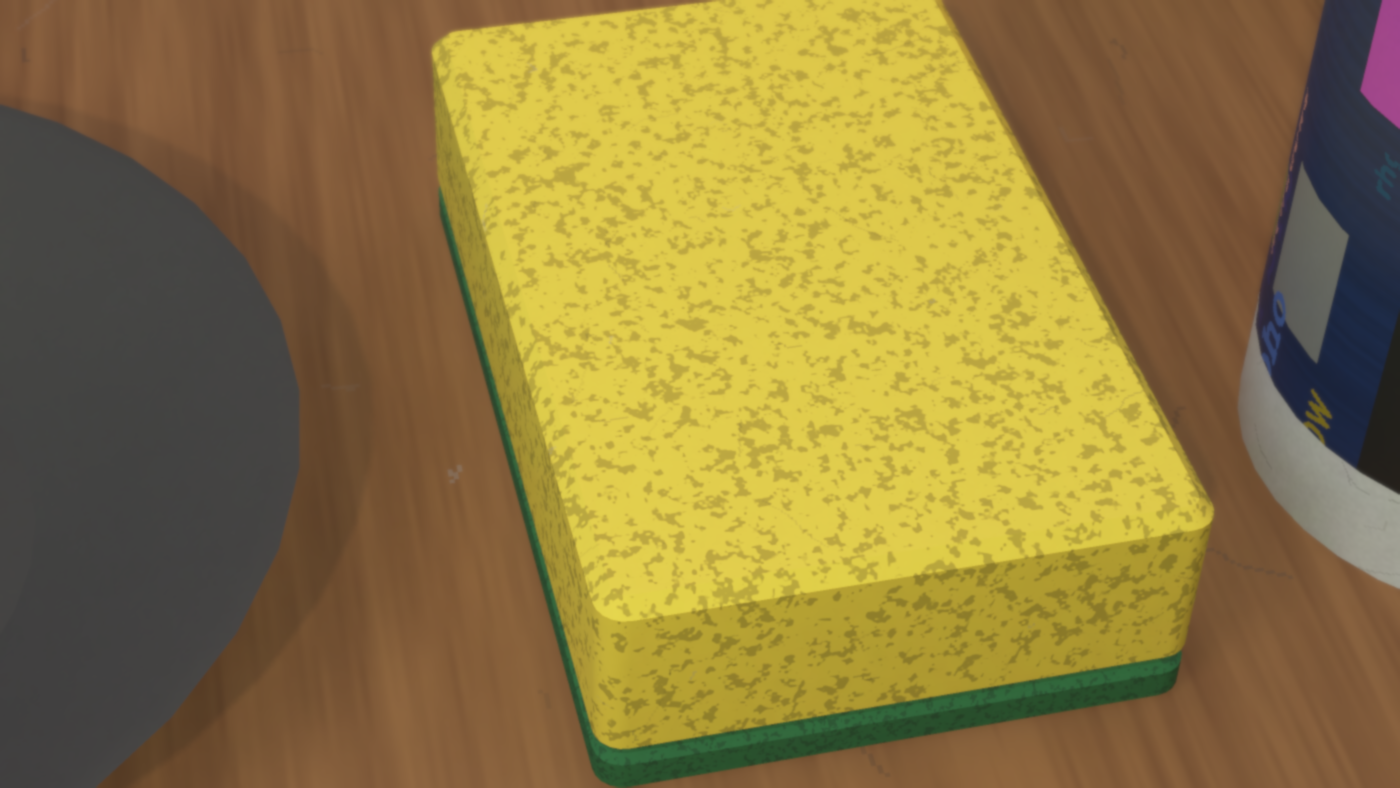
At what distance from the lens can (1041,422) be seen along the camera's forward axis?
31.6 centimetres

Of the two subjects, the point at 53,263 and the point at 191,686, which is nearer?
the point at 191,686

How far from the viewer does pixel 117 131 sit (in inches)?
15.89

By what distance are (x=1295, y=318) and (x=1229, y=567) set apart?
0.033m

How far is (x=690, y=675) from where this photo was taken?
0.993 ft

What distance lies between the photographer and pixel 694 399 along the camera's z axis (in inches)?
12.50

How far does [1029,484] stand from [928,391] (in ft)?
0.061

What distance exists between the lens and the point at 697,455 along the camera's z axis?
1.019ft

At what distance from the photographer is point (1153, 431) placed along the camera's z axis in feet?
1.036

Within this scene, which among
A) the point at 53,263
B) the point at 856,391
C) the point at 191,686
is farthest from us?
the point at 53,263

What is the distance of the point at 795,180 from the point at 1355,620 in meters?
0.090

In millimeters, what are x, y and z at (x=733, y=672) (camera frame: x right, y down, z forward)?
(4, 31, 304)

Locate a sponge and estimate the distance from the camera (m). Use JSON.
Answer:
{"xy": [802, 385], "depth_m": 0.320}

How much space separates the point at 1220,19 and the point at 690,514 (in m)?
0.172

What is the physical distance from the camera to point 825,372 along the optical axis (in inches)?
12.66

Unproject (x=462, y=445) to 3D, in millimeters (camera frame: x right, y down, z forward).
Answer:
(-31, 7, 356)

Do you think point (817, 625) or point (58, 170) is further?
point (58, 170)

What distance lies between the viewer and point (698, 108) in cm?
35.9
